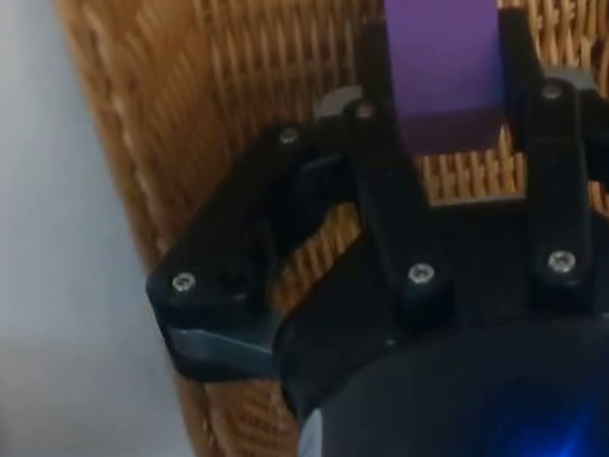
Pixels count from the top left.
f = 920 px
The spot at pixel column 294, row 32 sits 297 mm from the camera.
Judging by eye, the spot at pixel column 426, row 62 is 211 mm from the camera.
In this image, the depth of the spot at pixel column 20, row 270 is roughly 355 mm.
Looking through the camera, the spot at pixel column 53, row 327 is about 372 mm away.
The real-world distance between the spot at pixel column 426, row 62 and the spot at pixel column 52, row 85 is approximately 154 mm.
Measured from the camera, the farther of the spot at pixel column 52, row 85 and the spot at pixel column 593, row 391 is the spot at pixel column 52, row 85.
